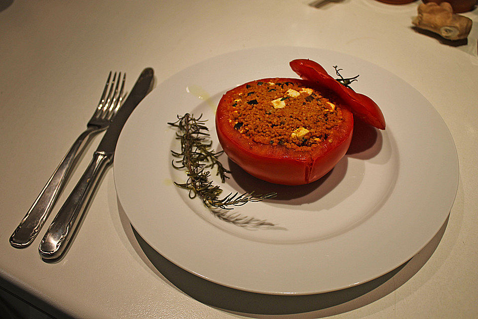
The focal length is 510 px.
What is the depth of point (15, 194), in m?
0.43
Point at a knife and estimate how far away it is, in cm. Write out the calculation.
Location: (90, 175)
Opposite edges: (46, 257), (150, 68)
Span in the image = √((150 - 46)² + (257 - 68)²) = 216 px
Physical span ≈ 17.7 cm
Depth = focal length · physical span / span in the image = 510 · 17.7 / 216 = 41.8 cm
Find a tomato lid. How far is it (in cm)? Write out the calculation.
Location: (342, 90)
Opposite edges: (293, 60), (385, 123)
Span in the image = √((385 - 293)² + (123 - 60)²) = 112 px
Physical span ≈ 8.8 cm
Depth = focal length · physical span / span in the image = 510 · 8.8 / 112 = 40.1 cm
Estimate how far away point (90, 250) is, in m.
0.39
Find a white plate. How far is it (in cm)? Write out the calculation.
Location: (303, 216)
Opposite edges: (116, 179), (455, 189)
Span in the image = √((455 - 116)² + (189 - 179)²) = 339 px
Physical span ≈ 25.8 cm
Depth = focal length · physical span / span in the image = 510 · 25.8 / 339 = 38.8 cm
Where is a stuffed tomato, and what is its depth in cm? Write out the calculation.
Location: (283, 129)
Opposite edges: (215, 119), (351, 138)
Span in the image = √((351 - 215)² + (138 - 119)²) = 137 px
Physical span ≈ 10.5 cm
Depth = focal length · physical span / span in the image = 510 · 10.5 / 137 = 39.1 cm
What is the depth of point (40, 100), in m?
0.54
